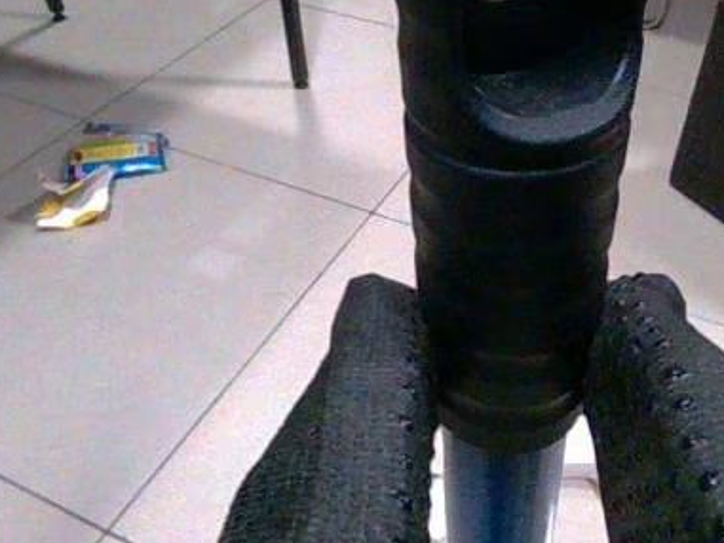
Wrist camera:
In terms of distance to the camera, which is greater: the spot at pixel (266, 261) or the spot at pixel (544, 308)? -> The spot at pixel (266, 261).
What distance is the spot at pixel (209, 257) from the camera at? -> About 41.3 inches.
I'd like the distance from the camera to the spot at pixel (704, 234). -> About 40.5 inches.
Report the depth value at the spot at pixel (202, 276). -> About 40.3 inches.
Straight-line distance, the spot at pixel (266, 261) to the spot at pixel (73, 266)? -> About 9.8 inches.
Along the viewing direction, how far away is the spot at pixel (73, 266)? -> About 41.4 inches.
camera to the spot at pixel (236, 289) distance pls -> About 39.5 inches.
